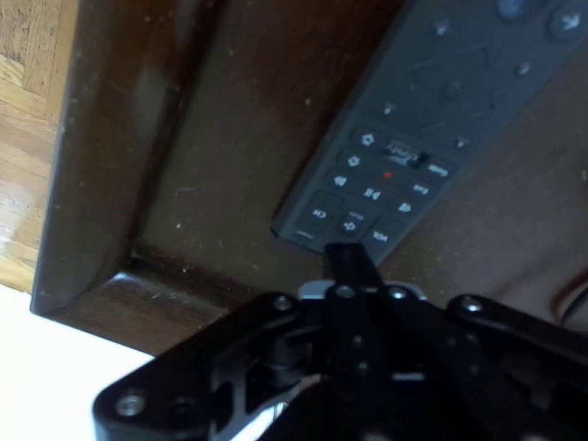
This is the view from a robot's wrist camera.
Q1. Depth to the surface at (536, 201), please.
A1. 0.181 m

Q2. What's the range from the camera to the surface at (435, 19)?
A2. 0.121 m

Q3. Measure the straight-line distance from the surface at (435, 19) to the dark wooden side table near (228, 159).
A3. 0.088 m

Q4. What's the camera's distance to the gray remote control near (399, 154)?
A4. 0.148 m

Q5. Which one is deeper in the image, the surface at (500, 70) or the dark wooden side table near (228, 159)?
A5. the dark wooden side table near (228, 159)

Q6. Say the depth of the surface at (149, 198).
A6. 0.188 m

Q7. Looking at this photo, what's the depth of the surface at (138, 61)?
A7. 0.132 m

